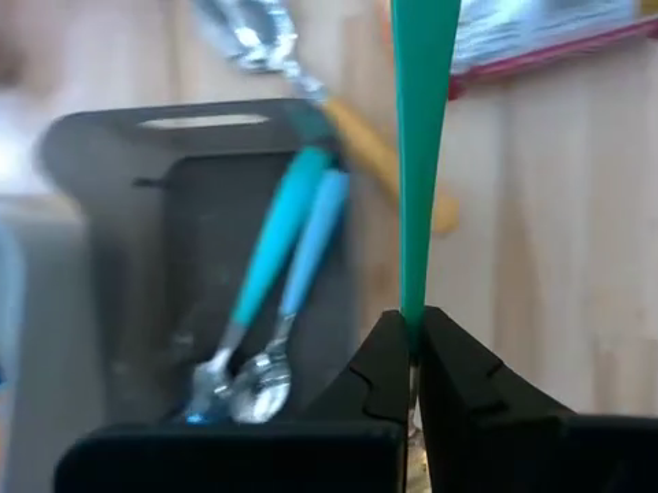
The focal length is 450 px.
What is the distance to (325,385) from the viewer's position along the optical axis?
26.4cm

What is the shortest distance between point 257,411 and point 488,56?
0.739 ft

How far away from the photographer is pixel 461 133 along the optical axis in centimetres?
23.8

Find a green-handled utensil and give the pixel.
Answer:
[418, 151]

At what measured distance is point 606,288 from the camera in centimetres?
22.9

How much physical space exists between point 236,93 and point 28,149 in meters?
0.143

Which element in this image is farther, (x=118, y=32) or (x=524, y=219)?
(x=118, y=32)

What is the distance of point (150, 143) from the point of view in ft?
0.913

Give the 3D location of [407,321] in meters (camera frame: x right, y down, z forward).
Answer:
(0.017, 0.016, 0.096)

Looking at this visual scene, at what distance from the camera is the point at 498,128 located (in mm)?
234

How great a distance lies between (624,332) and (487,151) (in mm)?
124

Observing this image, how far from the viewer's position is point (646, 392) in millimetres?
229

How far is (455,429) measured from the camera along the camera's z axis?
0.209 feet

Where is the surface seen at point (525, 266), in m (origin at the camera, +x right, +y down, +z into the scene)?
(0.109, 0.011, 0.237)

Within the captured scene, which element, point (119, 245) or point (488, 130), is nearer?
point (488, 130)

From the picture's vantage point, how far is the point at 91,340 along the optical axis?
0.905 feet

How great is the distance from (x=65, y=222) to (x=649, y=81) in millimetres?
338
